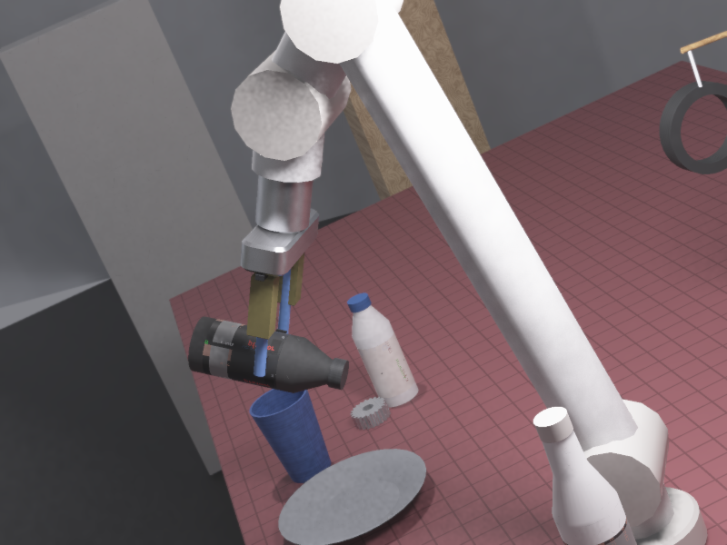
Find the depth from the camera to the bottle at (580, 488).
3.8 feet
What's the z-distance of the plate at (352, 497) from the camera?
5.4 feet
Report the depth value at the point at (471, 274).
4.0 feet
